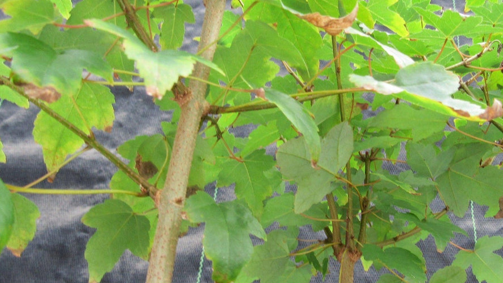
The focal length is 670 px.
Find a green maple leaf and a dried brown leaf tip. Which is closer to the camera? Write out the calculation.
Green maple leaf: at (224, 233), depth ≈ 47.3 cm
Dried brown leaf tip: at (331, 21), depth ≈ 41.7 cm
Compare the depths: 41.7 < 47.3
Answer: dried brown leaf tip
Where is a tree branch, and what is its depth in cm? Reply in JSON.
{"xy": [75, 131], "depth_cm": 47.8}
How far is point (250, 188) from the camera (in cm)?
60.7
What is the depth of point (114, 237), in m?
0.564
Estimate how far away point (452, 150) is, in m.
0.615
